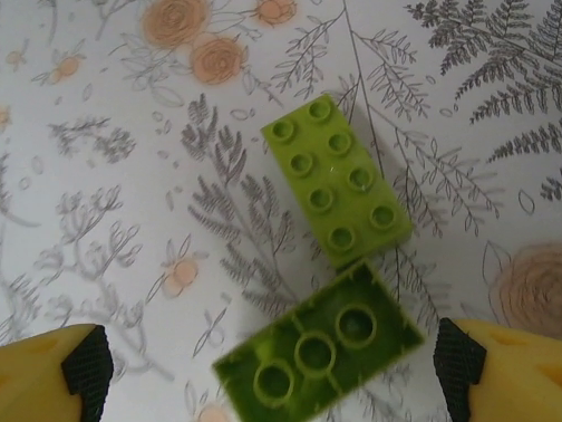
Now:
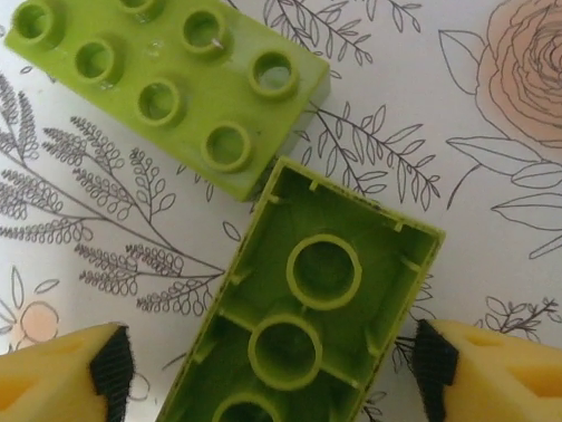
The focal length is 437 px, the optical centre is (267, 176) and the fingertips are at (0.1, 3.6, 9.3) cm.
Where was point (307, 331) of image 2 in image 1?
[331, 351]
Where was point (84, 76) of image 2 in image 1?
[292, 167]
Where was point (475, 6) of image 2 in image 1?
[516, 239]
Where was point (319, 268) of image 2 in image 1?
[354, 323]
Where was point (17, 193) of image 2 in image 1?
[213, 199]
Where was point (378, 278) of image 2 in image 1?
[383, 344]
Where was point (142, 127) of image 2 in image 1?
[305, 207]
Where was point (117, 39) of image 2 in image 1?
[316, 159]
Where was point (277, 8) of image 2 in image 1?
[403, 181]
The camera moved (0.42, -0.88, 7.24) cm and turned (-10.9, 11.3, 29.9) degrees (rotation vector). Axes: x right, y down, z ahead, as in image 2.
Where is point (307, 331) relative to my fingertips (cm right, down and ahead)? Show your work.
Same point in image 1: (331, 351)
Lens distortion: small
Corrected for the turn = (331, 351) rotated by (10.9, -11.3, -29.9) degrees = (299, 231)
Parallax in y = 231 - 331 = -100 px
Pixels from centre = 231 - 176 = 55 px
Depth = (focal length · move down - pixels from centre · move ahead) / parallax = (437 · (-0.88) - 55 · 7.24) / (-100) = (-384.56 - 398.2) / (-100) = -782.76 / (-100) = 7.8 cm
Right of the camera = (x - centre x) · depth / focal length = (307 - 267) · 7.8 / 437 = 0.7 cm
Down from the camera = (y - centre y) · depth / focal length = (331 - 176) · 7.8 / 437 = 2.8 cm
From the fingertips = (right, down, depth) - fingertips = (0.7, 2.8, 7.8) - (0.1, 3.6, 9.3) = (0.6, -0.8, -1.5) cm
Between the fingers? maybe
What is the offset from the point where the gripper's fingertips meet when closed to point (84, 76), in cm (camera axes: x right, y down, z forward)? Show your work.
Same point in image 1: (292, 167)
Lens distortion: small
Corrected for the turn = (292, 167) rotated by (10.9, -11.3, -29.9) degrees = (179, 96)
Parallax in x = 179 - 84 = 95 px
Pixels from centre = 179 - 267 = -88 px
Depth = (focal length · move right - pixels from centre · move ahead) / parallax = (437 · 0.42 - (-88) · 7.24) / 95 = (183.54 - (-637.12)) / 95 = 820.66 / 95 = 8.6 cm
Right of the camera = (x - centre x) · depth / focal length = (84 - 267) · 8.6 / 437 = -3.6 cm
Down from the camera = (y - centre y) · depth / focal length = (76 - 176) · 8.6 / 437 = -2.0 cm
From the fingertips = (right, down, depth) - fingertips = (-3.6, -2.0, 8.6) - (0.1, 3.6, 9.3) = (-3.7, -5.6, -0.7) cm
Between the fingers? no
